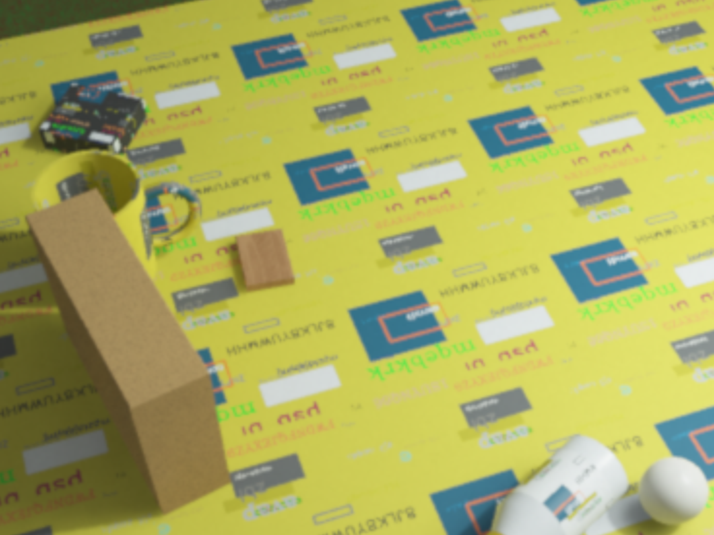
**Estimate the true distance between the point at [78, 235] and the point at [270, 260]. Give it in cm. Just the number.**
18.1

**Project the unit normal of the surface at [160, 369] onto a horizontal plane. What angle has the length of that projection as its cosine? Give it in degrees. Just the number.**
90

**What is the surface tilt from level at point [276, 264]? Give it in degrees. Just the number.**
0

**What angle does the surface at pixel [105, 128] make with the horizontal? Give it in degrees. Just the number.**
0

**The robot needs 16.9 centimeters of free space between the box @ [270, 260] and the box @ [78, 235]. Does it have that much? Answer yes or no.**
no

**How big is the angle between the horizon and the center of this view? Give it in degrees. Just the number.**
48

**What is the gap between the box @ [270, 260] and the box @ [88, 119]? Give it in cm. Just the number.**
13.8

